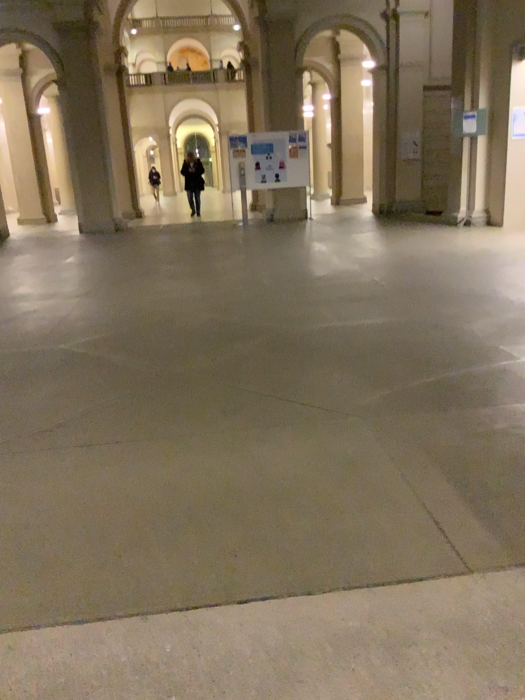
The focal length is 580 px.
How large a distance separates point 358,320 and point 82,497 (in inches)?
101

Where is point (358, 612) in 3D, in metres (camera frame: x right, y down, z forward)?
(0.23, 0.64, 1.37)

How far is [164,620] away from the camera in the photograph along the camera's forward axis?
1380mm

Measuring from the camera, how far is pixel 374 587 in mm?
1453

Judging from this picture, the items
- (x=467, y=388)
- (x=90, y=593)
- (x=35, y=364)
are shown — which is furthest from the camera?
(x=35, y=364)

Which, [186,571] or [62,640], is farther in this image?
[186,571]

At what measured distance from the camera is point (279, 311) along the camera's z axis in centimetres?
438

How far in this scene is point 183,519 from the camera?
1796mm

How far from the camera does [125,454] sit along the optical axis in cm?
225

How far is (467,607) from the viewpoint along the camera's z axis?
4.50 ft

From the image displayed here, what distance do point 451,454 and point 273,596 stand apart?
3.13 ft

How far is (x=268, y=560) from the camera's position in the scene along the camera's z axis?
1575 millimetres

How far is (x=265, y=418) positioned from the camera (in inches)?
99.3

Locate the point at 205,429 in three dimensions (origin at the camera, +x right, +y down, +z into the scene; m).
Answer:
(-0.24, 0.37, 2.44)

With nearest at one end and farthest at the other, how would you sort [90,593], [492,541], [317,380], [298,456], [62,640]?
[62,640]
[90,593]
[492,541]
[298,456]
[317,380]

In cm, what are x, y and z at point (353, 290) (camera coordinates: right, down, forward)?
(79, -45, 499)

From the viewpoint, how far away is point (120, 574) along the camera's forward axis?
5.10 ft

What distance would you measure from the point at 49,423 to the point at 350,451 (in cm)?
134

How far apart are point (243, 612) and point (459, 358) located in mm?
2151

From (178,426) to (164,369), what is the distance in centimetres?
80

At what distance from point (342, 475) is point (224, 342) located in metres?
1.83

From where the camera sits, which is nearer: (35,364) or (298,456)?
(298,456)
